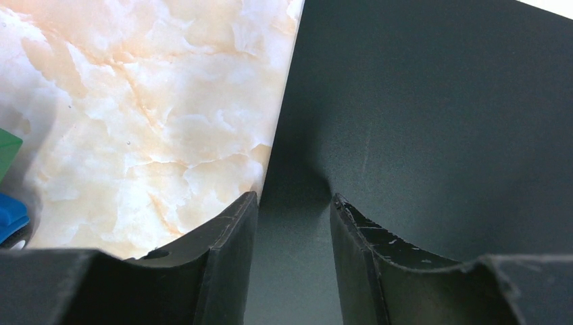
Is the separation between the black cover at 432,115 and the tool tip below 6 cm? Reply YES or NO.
NO.
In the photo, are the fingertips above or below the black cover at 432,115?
Below.
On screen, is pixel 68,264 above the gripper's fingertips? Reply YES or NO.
NO.
